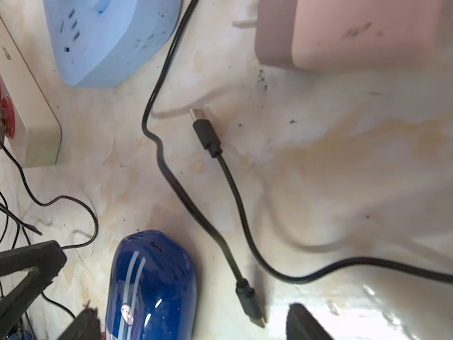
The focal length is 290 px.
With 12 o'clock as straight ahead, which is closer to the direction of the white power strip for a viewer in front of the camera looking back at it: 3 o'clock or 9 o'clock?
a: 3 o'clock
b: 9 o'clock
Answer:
a
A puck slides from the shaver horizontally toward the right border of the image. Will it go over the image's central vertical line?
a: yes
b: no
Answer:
a
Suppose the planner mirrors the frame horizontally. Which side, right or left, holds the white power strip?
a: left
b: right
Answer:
b
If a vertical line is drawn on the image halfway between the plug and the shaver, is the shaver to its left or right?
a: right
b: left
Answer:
b
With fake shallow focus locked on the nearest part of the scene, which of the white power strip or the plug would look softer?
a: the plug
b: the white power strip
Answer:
b
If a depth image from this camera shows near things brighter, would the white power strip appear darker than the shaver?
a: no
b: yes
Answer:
b
